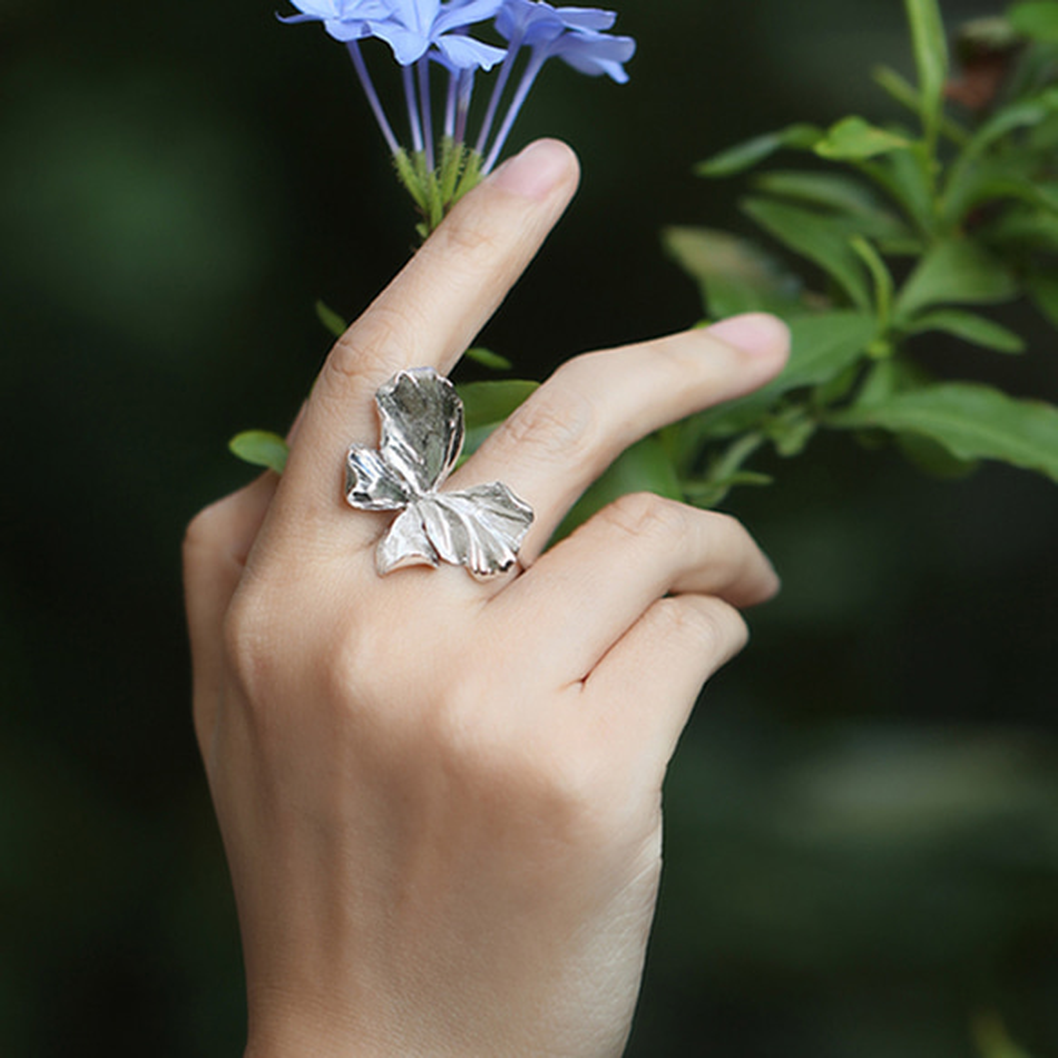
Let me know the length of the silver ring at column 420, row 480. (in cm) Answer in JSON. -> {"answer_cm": 3.5}
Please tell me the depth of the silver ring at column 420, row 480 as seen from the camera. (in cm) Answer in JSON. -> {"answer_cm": 25.9}
